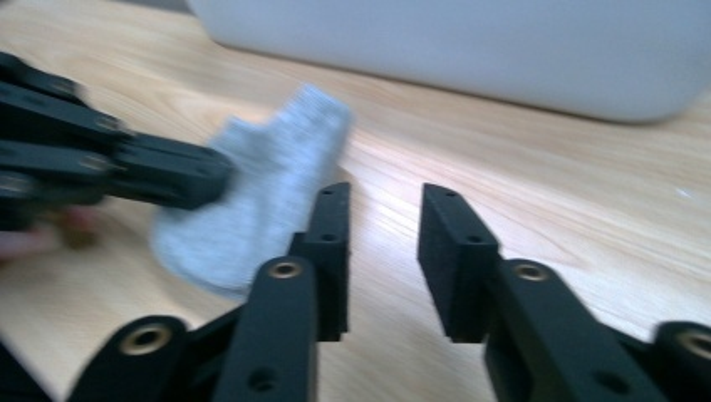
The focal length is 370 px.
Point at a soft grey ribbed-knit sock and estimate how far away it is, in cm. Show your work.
Location: (213, 242)
Edge pixels: (188, 279), (324, 94)
Span in the image = sqrt((324 - 188)^2 + (279 - 94)^2) = 230 px
True span ≈ 8.5 cm
Depth = focal length * true span / span in the image = 370 * 8.5 / 230 = 13.7 cm
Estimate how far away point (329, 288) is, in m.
0.073
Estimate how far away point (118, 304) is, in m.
0.151
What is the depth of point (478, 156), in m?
0.166
